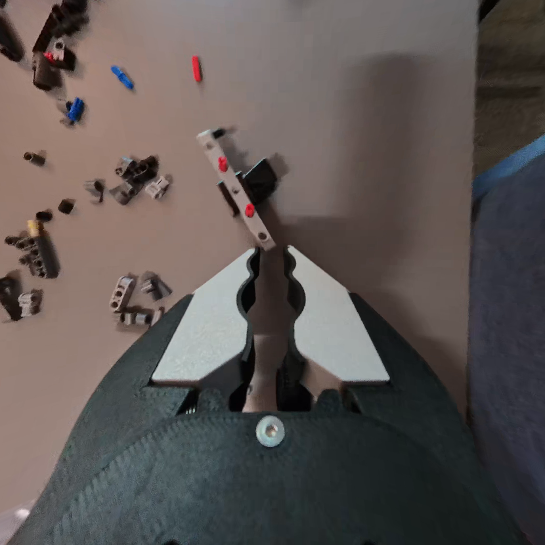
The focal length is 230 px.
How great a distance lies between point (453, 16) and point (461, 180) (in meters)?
0.108

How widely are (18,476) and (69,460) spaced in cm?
21.5

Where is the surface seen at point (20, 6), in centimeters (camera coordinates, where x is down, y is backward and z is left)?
(-19.2, -16.6, 18.2)

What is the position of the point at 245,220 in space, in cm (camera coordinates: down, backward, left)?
(-3.3, -14.4, 1.7)

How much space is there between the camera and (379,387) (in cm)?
6.2

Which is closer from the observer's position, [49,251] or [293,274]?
[293,274]

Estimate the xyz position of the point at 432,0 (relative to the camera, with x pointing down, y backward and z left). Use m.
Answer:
(-0.179, -0.151, -0.106)

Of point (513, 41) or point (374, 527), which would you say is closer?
point (374, 527)

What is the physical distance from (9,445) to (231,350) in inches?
9.00

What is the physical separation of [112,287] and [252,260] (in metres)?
0.114

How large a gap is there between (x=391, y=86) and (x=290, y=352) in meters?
0.184

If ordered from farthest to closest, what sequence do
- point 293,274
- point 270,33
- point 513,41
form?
point 513,41
point 270,33
point 293,274

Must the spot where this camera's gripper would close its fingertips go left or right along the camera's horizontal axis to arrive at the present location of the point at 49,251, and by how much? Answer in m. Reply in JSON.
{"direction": "left", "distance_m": 0.161}

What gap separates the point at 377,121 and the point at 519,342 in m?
0.154

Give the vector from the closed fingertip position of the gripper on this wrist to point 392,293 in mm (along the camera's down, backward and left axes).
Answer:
(29, -2, -81)

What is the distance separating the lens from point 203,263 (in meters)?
0.161

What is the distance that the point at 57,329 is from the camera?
166 millimetres

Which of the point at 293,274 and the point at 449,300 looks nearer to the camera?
the point at 293,274

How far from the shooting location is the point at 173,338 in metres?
0.075

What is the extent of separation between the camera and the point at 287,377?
6.08 inches

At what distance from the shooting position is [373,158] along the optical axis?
0.506ft

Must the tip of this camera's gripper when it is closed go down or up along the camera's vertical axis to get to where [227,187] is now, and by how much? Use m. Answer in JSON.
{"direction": "up", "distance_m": 0.038}

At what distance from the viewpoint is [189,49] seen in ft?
0.525

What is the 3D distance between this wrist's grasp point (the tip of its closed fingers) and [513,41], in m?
1.832

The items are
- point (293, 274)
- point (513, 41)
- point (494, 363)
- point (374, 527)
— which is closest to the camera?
point (374, 527)

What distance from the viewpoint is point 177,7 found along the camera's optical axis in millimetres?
160

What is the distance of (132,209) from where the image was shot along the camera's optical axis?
16.3 centimetres
